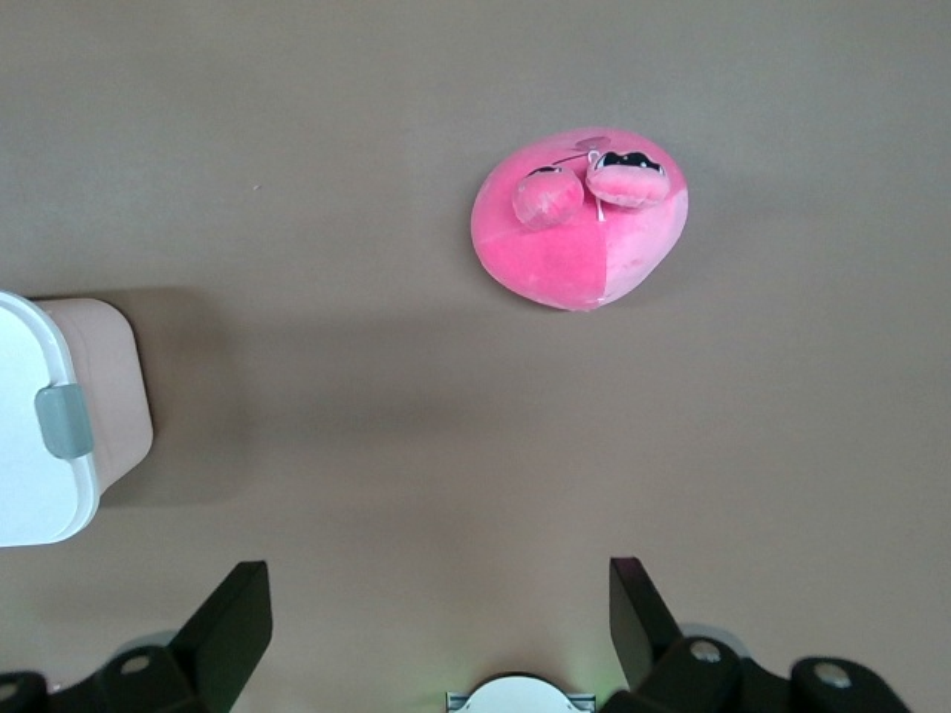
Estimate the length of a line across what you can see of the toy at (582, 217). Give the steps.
Physical size: about 15.1 cm
Opposite edges: (516, 151), (643, 278)
Size in pixels = sqrt((643 - 516)^2 + (278 - 151)^2) = 180 px
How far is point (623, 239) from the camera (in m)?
0.44
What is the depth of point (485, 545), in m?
0.67
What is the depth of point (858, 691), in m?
0.09
